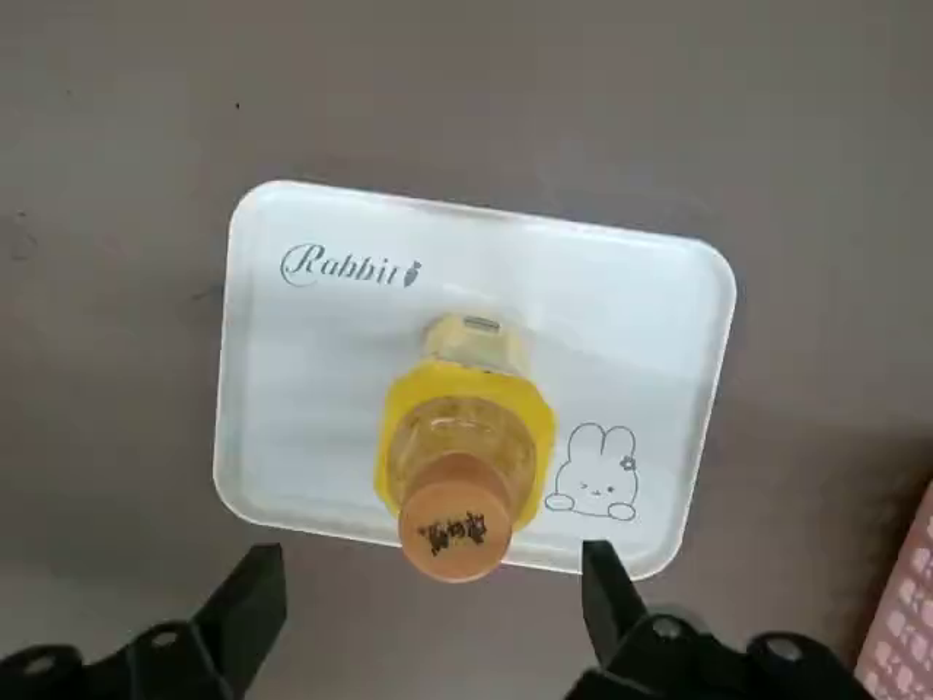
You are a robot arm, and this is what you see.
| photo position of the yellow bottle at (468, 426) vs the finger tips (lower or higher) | higher |
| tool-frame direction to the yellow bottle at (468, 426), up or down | up |
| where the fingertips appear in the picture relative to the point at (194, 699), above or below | above |
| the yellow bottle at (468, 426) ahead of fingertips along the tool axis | 1.8 cm |
